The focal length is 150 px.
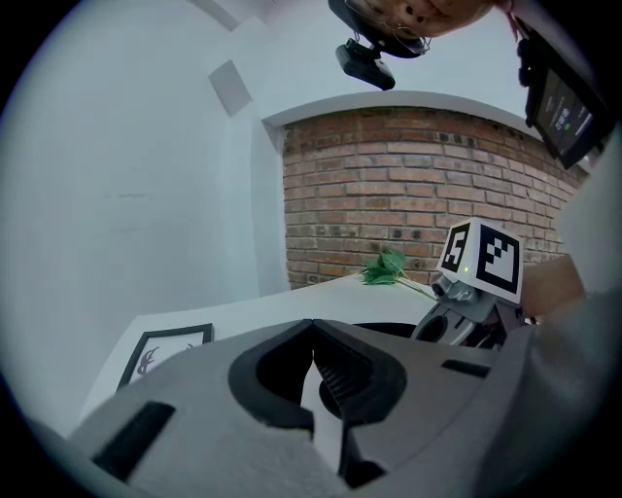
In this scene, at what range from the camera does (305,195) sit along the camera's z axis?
2.146 ft

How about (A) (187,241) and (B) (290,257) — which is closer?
(A) (187,241)

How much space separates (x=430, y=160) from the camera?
43.3 cm

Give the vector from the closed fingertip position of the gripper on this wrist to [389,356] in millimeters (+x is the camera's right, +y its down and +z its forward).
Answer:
(27, -5, -58)

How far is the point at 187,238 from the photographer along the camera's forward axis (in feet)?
1.395

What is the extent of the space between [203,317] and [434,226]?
799 millimetres

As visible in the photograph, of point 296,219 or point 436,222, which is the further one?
point 296,219

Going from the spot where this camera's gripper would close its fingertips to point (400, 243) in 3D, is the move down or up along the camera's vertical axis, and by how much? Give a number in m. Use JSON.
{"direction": "up", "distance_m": 0.072}

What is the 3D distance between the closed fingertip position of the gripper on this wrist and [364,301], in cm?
28.7

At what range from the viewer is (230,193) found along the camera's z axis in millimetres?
552

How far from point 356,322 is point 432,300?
23.7cm

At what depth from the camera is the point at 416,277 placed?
53.3 centimetres

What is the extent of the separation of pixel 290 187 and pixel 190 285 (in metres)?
0.597

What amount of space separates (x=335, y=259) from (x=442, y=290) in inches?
20.59

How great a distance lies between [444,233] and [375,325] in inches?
20.98

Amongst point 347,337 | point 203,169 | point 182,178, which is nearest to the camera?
point 347,337

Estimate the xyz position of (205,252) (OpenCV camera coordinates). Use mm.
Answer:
(-406, 16, 497)

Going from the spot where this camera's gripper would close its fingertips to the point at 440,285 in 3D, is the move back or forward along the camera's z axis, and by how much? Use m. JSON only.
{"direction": "forward", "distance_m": 0.024}

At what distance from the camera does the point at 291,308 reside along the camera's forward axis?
328 mm

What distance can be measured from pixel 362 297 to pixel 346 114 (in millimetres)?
743

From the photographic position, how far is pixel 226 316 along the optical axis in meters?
0.285

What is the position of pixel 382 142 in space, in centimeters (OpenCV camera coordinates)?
(29.4, -43.4, 48.8)

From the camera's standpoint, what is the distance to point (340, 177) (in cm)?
58.1

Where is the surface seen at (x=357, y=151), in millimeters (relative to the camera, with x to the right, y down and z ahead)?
(195, -407, 533)

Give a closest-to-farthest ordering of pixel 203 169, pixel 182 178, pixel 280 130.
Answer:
pixel 182 178
pixel 203 169
pixel 280 130

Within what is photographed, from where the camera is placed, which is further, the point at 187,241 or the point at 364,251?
the point at 364,251

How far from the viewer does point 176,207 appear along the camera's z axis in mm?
379
